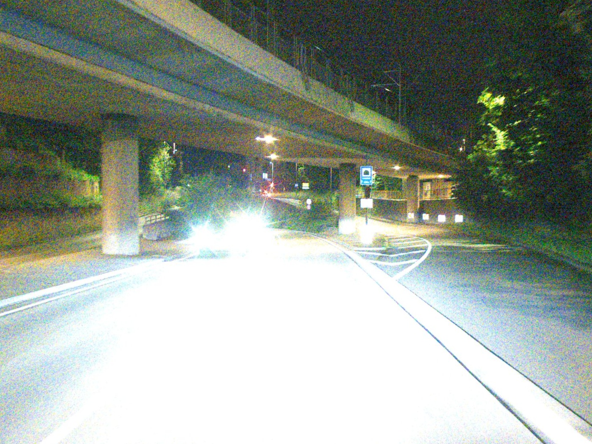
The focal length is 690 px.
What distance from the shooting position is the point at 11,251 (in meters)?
30.0

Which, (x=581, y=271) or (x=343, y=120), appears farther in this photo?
(x=343, y=120)

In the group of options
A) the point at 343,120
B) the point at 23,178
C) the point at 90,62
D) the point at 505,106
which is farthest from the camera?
the point at 23,178

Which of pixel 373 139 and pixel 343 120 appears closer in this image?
pixel 343 120

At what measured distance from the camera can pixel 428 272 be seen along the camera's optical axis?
1802 centimetres

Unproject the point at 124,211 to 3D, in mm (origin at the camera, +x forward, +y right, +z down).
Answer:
(26143, -6426, -386)

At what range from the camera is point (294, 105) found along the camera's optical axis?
30.0 m

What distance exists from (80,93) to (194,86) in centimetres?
390

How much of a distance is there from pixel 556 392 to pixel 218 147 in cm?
3594

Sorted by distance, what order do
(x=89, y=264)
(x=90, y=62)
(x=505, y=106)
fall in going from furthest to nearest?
(x=505, y=106), (x=89, y=264), (x=90, y=62)

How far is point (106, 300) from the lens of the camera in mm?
13098

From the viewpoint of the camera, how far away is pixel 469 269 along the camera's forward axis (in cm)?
1932

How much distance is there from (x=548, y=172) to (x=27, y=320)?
21293mm

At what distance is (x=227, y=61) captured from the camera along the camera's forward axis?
21882 millimetres

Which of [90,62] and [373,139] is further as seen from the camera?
[373,139]

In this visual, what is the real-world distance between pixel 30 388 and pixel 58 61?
11974 mm

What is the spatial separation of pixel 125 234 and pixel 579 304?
60.3ft

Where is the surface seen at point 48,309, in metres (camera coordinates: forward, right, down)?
(11.92, -4.19, 1.41)

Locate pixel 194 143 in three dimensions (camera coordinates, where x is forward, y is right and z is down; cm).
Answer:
(3873, -563, -416)

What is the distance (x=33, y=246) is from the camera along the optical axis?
33365 mm

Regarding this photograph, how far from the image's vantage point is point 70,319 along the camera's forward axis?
34.6 feet

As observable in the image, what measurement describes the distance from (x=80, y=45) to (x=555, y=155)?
1727 centimetres

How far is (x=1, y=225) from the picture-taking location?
115ft
